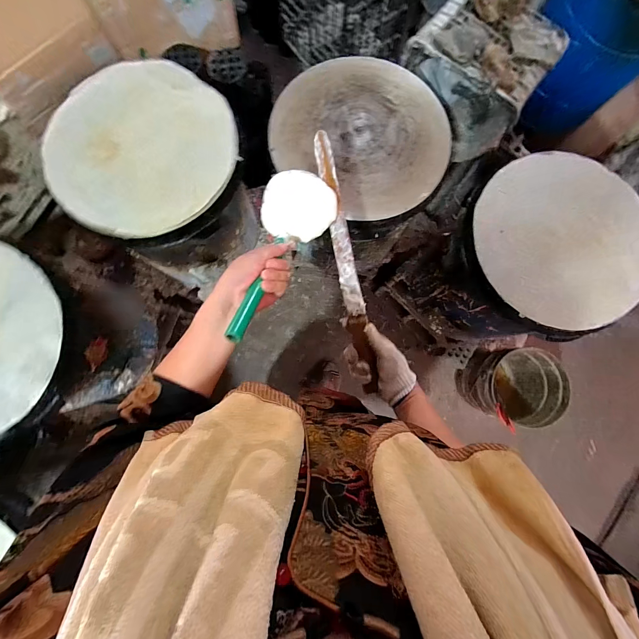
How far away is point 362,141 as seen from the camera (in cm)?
63.8

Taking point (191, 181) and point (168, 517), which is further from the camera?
point (191, 181)

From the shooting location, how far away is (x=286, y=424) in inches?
10.02

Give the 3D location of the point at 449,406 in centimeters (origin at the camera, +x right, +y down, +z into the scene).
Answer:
(56.1, 37.6, 132.8)

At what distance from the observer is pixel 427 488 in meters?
0.200

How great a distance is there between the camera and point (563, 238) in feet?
2.047

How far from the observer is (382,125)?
64.3cm

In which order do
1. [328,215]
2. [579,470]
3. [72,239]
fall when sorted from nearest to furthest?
[328,215] → [72,239] → [579,470]

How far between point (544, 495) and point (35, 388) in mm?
775

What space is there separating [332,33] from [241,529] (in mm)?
1282

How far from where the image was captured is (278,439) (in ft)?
0.775

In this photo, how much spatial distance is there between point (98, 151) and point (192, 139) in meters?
0.187

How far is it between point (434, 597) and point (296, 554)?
0.075m

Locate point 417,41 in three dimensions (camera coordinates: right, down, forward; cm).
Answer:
(23.0, -64.9, 71.8)

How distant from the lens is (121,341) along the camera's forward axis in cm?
80.3

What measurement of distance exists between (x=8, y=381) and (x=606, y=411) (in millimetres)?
1911

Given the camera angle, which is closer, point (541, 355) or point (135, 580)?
point (135, 580)

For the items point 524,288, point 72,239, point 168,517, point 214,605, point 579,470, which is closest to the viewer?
point 214,605

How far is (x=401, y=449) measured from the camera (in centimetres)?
22.6

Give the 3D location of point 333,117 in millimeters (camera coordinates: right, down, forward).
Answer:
(30, -428, 653)

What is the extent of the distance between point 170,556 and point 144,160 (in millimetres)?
703

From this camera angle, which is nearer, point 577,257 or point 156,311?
point 577,257

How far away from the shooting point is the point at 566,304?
2.006 feet
